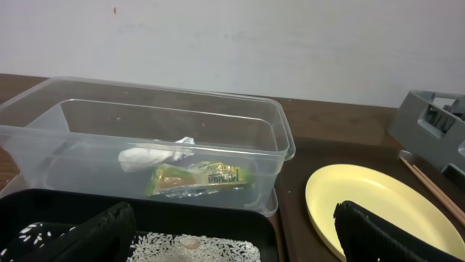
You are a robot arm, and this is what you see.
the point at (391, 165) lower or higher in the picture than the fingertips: higher
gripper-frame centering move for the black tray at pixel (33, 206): left: 0.205 meters and down: 0.102 meters
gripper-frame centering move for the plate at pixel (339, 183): right: 0.160 meters and down: 0.156 meters
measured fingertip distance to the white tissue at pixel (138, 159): 0.185 meters
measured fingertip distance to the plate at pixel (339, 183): 0.312 meters
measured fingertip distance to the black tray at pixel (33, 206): 0.254 meters
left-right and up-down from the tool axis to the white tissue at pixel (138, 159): left: 0.102 meters and down: 0.064 meters
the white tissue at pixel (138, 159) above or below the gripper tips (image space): above
